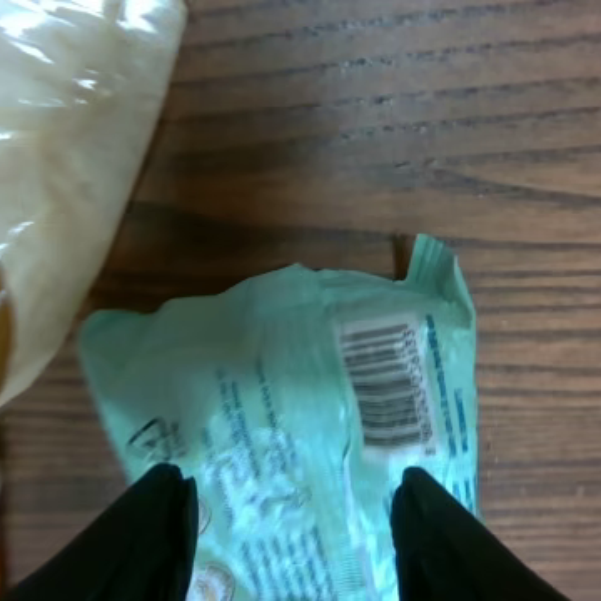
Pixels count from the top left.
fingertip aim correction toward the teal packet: right: 0.1 cm and up: 0.9 cm
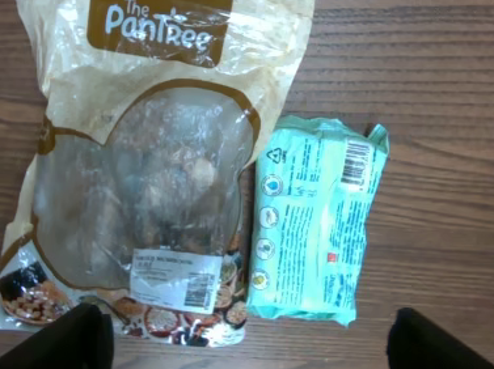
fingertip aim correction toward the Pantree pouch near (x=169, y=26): left: 3.8 cm and up: 4.6 cm
